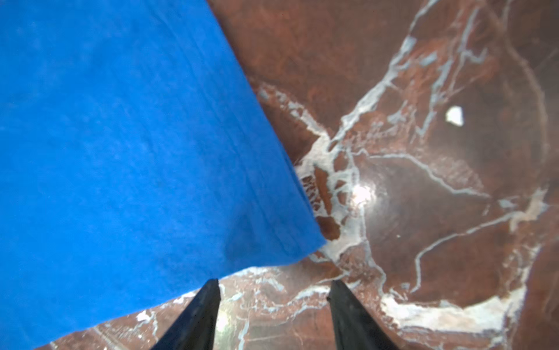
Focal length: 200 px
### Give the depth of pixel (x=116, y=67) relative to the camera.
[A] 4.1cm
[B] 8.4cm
B

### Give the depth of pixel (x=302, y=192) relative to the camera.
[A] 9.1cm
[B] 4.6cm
A

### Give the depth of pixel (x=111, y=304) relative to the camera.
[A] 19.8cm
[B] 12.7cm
B

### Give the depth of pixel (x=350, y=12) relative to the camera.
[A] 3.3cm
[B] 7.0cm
B

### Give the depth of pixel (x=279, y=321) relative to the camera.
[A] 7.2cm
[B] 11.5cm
B

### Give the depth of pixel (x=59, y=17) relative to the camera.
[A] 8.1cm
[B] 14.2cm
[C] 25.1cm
A

